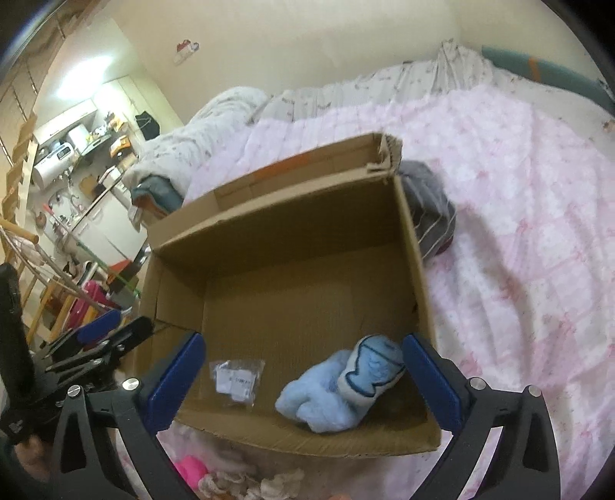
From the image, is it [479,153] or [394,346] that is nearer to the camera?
[394,346]

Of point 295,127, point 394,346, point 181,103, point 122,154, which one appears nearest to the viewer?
point 394,346

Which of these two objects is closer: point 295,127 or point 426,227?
point 426,227

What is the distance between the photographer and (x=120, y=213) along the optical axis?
2024 millimetres

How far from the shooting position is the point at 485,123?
0.37m

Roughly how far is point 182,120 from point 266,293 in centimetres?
180.8

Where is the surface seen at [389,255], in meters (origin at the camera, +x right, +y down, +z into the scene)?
(0.088, -0.012, 0.238)

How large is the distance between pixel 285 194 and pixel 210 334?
21.7 centimetres

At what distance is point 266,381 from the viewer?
0.760 ft

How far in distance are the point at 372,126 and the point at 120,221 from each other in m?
2.72

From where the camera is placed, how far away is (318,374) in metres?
0.17

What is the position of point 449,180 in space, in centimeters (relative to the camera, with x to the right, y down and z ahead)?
(22.4, -13.5, 30.3)

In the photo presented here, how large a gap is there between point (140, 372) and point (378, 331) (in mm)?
261

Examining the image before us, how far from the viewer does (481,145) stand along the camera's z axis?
323mm

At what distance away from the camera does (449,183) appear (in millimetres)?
298

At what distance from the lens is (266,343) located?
0.26 m

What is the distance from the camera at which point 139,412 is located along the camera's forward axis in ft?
0.17

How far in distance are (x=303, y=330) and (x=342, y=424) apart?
11.9cm

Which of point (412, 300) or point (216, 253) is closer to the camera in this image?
point (412, 300)

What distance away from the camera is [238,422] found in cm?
17.4

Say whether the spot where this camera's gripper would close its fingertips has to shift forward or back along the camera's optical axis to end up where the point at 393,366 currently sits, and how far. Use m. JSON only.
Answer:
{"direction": "forward", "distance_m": 0.026}

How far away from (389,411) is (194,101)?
1.92 m

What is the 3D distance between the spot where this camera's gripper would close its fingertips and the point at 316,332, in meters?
0.11

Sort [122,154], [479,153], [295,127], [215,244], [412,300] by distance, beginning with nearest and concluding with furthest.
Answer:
[412,300], [215,244], [479,153], [295,127], [122,154]

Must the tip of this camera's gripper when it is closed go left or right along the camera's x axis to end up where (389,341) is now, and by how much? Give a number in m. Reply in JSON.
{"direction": "right", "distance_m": 0.064}

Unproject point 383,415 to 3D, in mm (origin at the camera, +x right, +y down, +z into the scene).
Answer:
(67, 128, 166)

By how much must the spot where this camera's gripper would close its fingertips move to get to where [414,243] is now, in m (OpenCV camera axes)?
(0.064, -0.051, 0.003)
